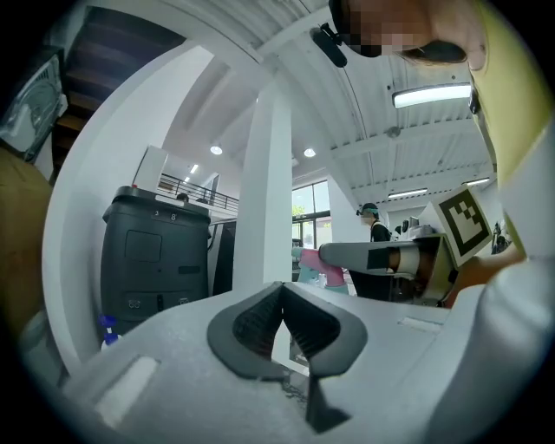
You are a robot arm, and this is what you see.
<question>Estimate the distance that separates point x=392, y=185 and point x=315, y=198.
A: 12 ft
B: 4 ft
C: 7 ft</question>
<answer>A</answer>
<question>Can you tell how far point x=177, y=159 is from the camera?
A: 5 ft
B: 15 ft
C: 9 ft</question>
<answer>B</answer>
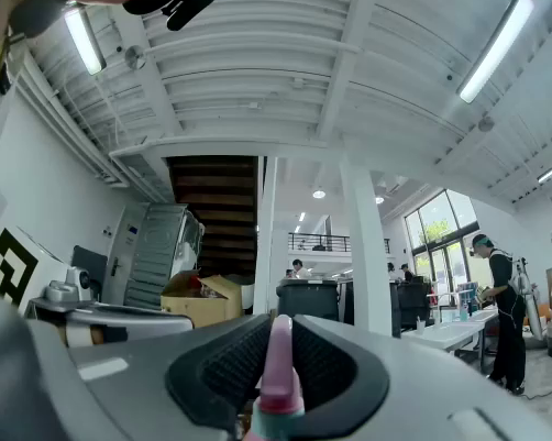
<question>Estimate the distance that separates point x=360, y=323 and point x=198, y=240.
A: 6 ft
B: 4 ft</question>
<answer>A</answer>
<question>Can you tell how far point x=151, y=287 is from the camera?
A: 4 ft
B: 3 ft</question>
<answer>A</answer>
